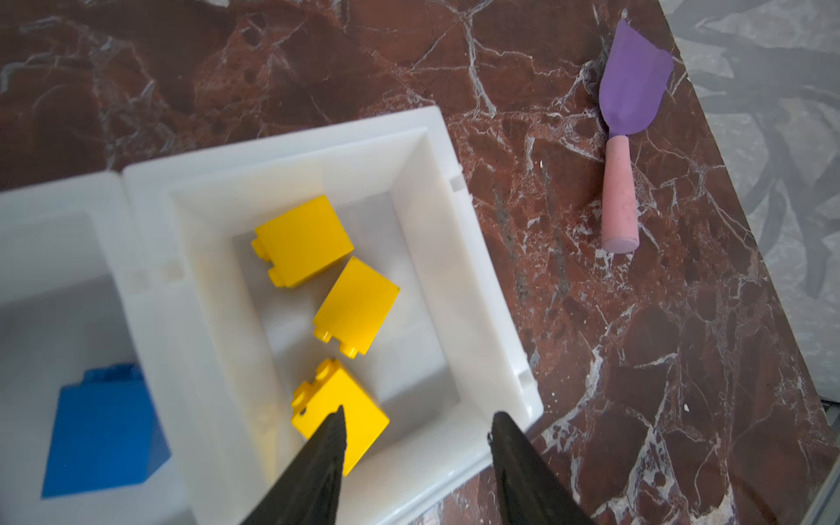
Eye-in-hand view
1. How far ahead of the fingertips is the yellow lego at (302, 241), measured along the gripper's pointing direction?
Close to 7.9 cm.
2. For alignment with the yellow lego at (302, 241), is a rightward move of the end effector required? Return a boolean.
False
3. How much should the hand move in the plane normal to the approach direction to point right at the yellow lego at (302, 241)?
Move the gripper 5.8 cm left and 2.8 cm up.
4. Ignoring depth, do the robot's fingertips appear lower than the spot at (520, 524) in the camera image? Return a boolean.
False.
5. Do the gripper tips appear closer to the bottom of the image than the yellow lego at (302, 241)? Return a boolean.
True.
